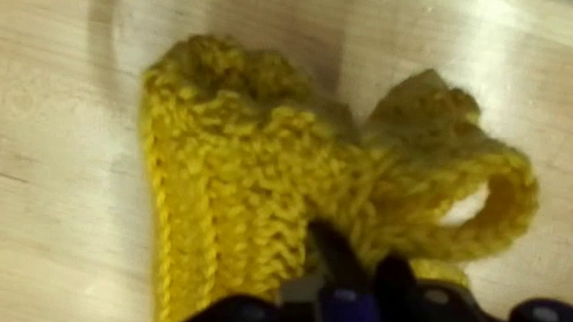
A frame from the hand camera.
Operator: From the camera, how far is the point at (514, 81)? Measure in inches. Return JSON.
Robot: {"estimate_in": 12.1}
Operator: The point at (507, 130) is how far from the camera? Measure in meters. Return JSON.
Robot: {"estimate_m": 0.310}
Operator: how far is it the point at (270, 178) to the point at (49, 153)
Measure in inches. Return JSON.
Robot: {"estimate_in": 6.2}
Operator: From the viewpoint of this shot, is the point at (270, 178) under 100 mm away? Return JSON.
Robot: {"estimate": false}
